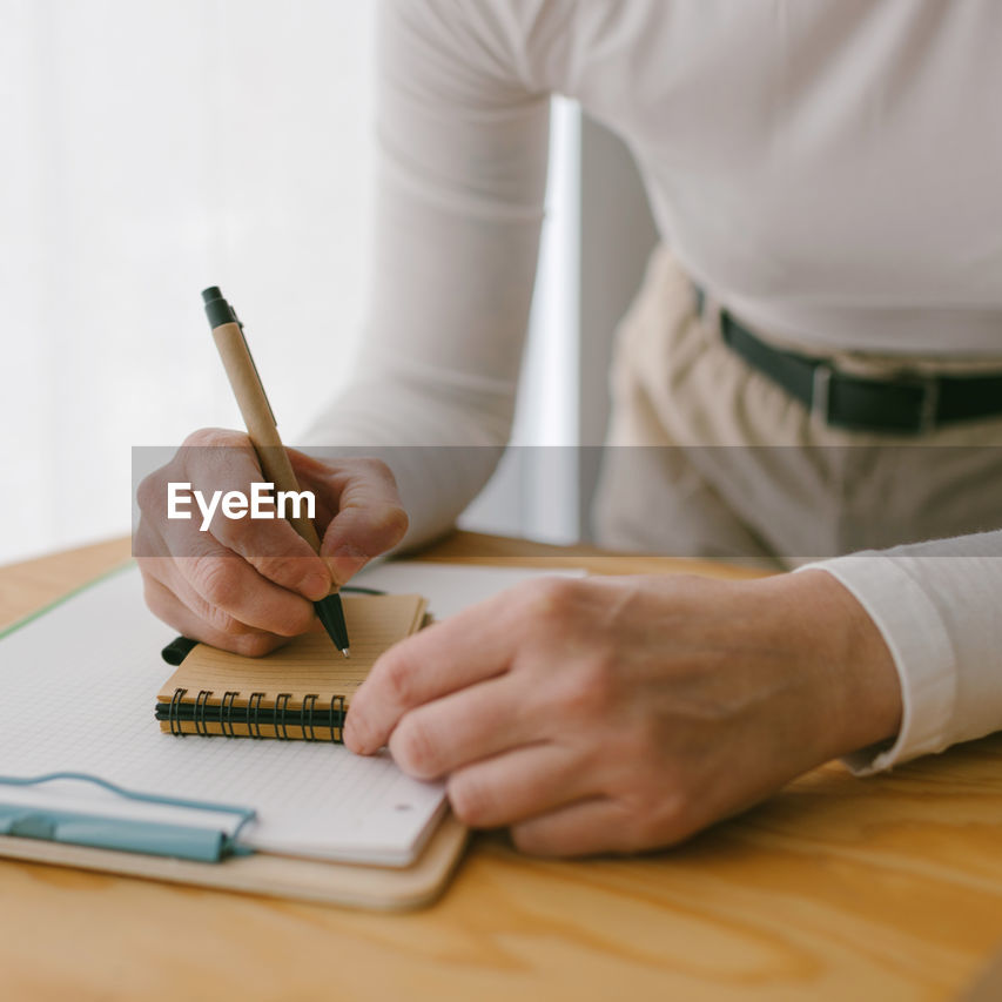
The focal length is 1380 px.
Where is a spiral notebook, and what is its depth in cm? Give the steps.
Location: (287, 679)
Edge pixels: (160, 727), (422, 621)
Size in the image = √((422 − 160)² + (727 − 621)²) = 283 px
True size ≈ 8.7 cm
Distance = focal length × true size / size in the image = 1380 × 8.7 / 283 = 42.4 cm
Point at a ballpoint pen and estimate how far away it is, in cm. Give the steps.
Location: (267, 439)
Edge pixels: (210, 289), (348, 657)
Size in the image = √((348 − 210)² + (657 − 289)²) = 393 px
True size ≈ 13.1 cm
Distance = focal length × true size / size in the image = 1380 × 13.1 / 393 = 46.0 cm
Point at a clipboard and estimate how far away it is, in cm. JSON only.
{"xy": [88, 835], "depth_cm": 35.8}
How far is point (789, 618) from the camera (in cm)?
38.9
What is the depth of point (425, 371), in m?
0.680
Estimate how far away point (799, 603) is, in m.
0.395
